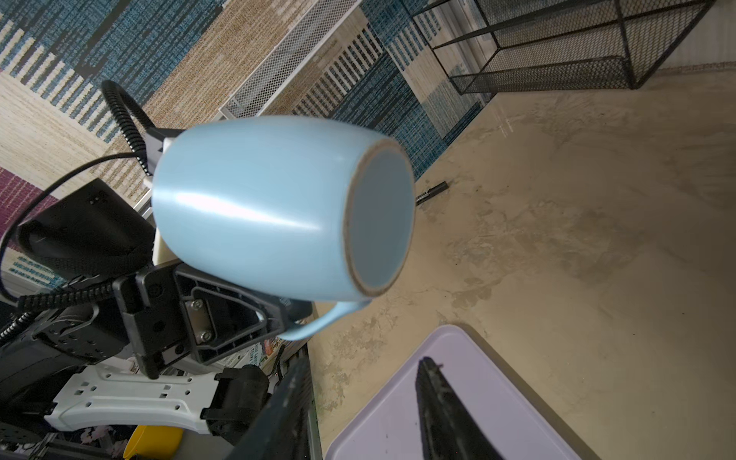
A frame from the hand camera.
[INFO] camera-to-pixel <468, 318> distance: 35.1 cm.
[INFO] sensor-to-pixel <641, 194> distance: 29.6 cm.
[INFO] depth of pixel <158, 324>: 16.8 cm.
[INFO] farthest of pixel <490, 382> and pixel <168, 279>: Pixel <490, 382>.
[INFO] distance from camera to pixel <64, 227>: 18.5 cm.
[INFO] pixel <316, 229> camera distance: 8.1 cm.
